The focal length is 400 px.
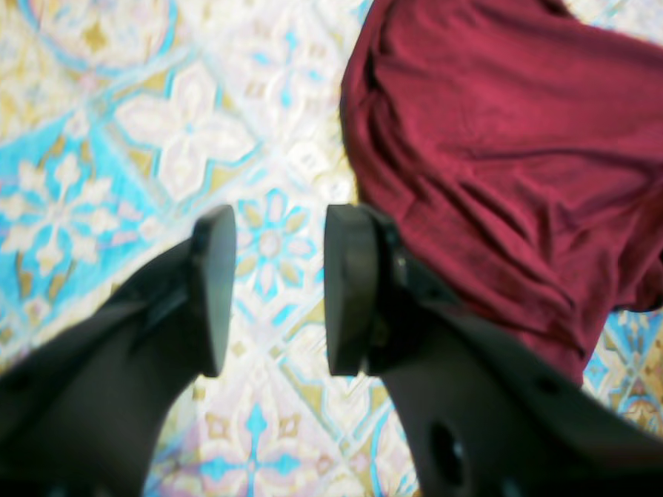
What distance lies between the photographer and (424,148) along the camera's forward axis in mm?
324

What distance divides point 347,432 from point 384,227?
0.205 metres

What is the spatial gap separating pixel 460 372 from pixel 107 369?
0.061m

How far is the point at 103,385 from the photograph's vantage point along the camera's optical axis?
0.064 meters

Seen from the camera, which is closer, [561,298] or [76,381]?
[76,381]

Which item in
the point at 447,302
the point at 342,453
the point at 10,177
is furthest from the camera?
the point at 342,453

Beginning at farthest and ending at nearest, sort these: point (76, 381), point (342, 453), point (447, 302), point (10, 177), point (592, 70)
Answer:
point (592, 70)
point (342, 453)
point (10, 177)
point (447, 302)
point (76, 381)

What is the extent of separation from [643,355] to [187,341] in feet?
1.543

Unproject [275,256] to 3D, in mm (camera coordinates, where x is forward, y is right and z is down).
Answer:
(258, -37, 5)

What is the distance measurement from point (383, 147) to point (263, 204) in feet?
0.358

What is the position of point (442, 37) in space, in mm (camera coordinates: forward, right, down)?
(364, 96, -184)

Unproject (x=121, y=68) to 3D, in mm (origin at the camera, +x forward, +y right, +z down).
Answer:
(234, -128, -109)

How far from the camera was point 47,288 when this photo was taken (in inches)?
7.71

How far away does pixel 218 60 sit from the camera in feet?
0.868

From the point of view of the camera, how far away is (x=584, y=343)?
1.185 feet

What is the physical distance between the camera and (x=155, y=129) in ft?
0.779

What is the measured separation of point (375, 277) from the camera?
0.090 metres

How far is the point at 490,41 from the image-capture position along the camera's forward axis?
1.281 feet

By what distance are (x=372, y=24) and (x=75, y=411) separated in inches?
13.82

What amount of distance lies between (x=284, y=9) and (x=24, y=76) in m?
0.180

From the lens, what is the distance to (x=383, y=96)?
0.323m

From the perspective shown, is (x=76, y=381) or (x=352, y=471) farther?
(x=352, y=471)

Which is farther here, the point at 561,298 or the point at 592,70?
the point at 592,70
